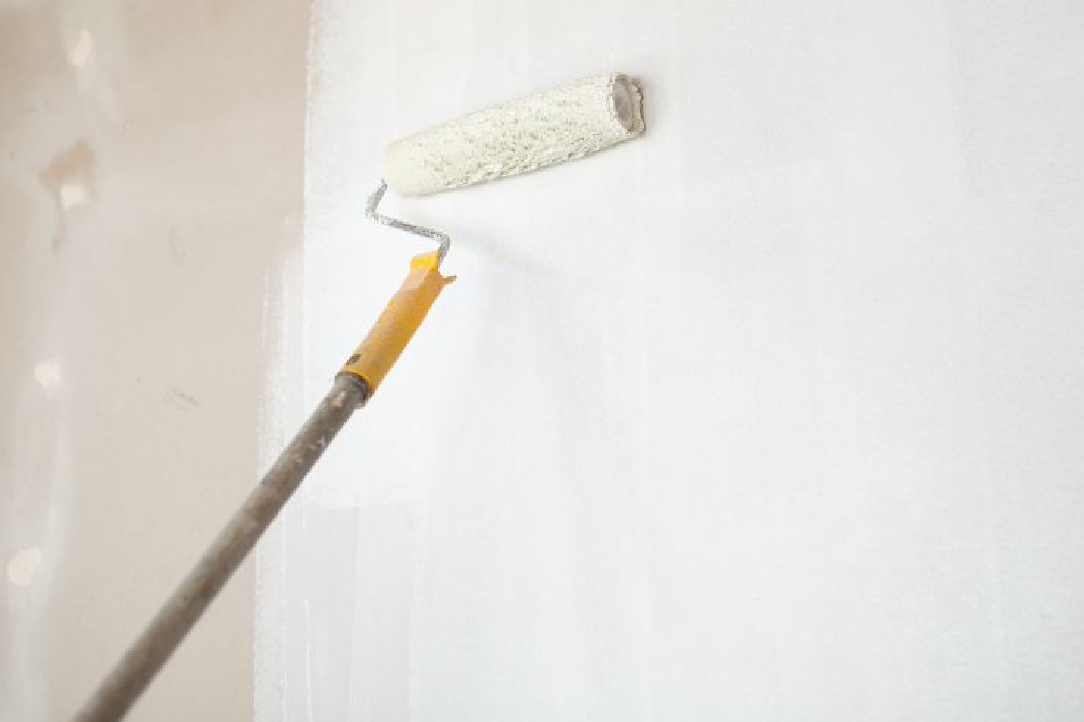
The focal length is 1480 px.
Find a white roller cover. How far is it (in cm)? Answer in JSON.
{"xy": [516, 136], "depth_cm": 130.8}
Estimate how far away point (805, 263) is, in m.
1.24
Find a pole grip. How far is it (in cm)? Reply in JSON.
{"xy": [397, 321], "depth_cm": 124.6}
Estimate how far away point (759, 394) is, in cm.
123.2
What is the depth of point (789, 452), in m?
1.21
